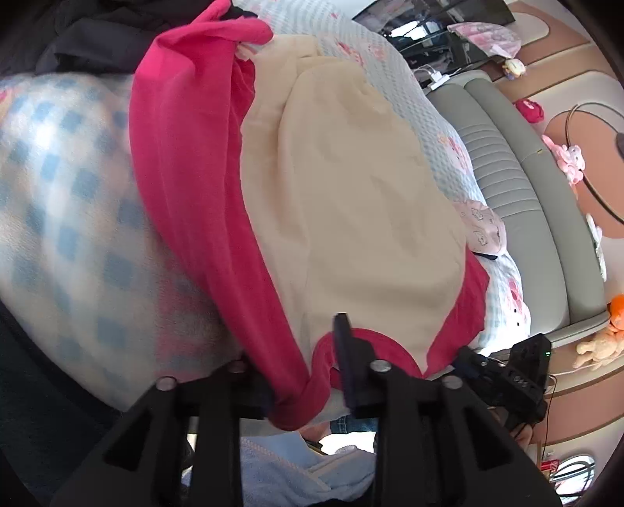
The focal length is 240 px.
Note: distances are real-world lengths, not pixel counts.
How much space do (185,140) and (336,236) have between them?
5.20 inches

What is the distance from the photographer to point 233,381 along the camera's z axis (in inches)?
2.92

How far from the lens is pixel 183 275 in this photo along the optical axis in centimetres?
11.0

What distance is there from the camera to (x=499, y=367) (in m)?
0.202

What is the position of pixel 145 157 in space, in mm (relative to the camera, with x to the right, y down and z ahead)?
(-85, -54, 100)

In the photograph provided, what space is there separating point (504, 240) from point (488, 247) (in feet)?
0.248

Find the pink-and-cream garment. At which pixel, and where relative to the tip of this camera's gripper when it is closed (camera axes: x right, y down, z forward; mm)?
(351, 203), offset (43, -86, 87)

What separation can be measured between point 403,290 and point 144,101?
0.264 m

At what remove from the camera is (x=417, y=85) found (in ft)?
2.729

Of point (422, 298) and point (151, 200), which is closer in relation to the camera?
point (151, 200)

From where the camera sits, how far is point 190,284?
11.1cm

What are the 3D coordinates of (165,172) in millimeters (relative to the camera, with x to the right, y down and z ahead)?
(-69, -42, 99)

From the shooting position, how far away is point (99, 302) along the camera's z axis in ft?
0.253

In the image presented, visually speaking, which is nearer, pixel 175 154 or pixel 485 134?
pixel 175 154

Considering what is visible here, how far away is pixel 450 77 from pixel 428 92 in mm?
204

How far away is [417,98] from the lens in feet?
2.408

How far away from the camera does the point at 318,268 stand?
173 millimetres
